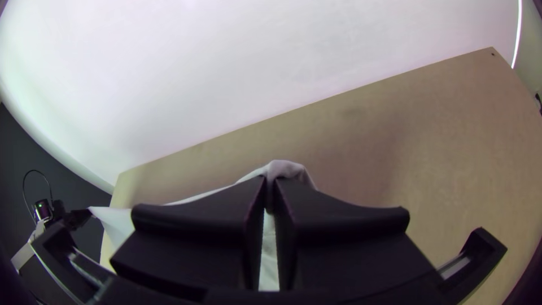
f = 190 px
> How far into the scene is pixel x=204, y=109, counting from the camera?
0.346 meters
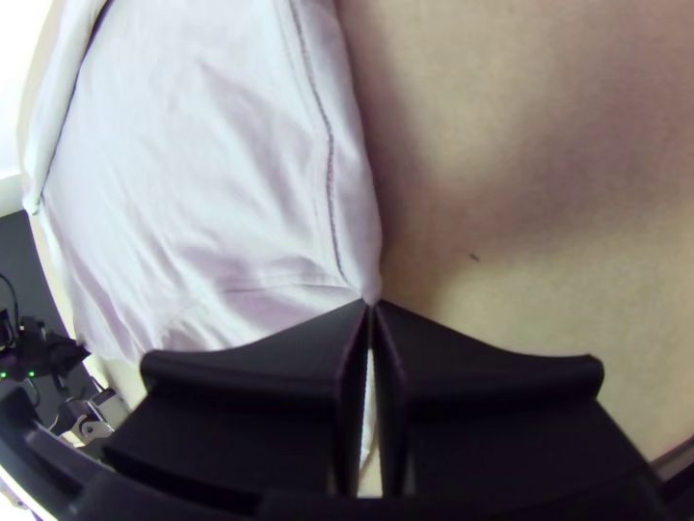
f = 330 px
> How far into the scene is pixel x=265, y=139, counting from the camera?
0.116 meters
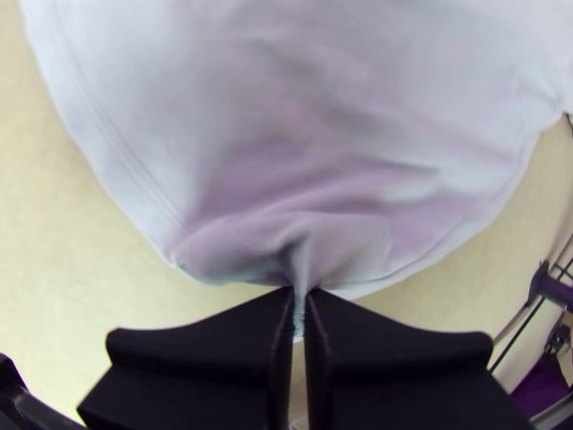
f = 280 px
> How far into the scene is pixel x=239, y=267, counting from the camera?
0.114 meters
